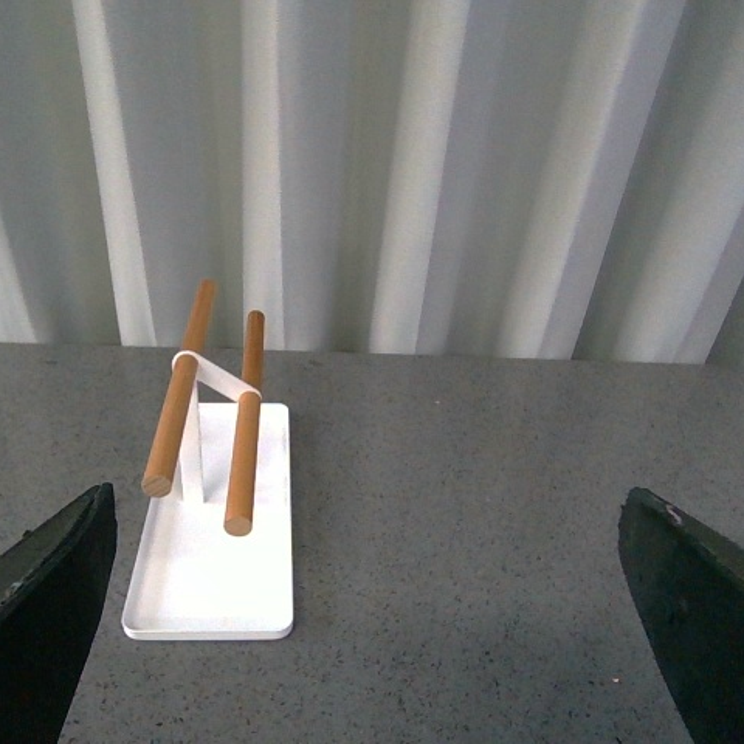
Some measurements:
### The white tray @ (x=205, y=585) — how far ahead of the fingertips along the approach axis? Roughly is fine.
0.21 m

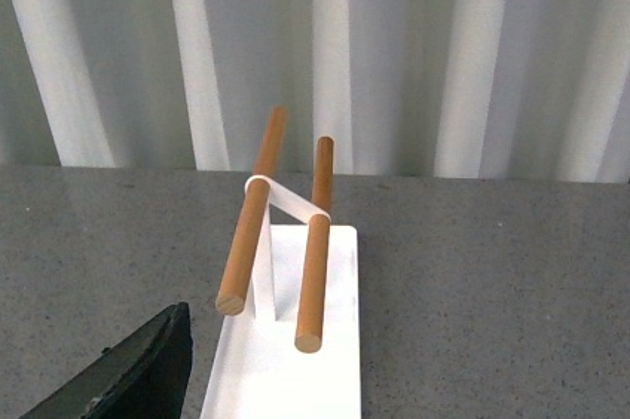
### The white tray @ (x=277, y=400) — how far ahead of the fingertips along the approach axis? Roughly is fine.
0.21 m

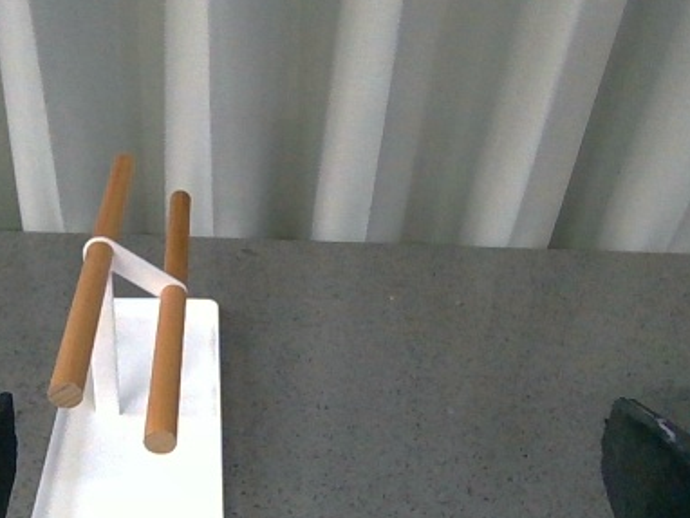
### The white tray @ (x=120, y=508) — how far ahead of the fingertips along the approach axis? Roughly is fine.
0.22 m

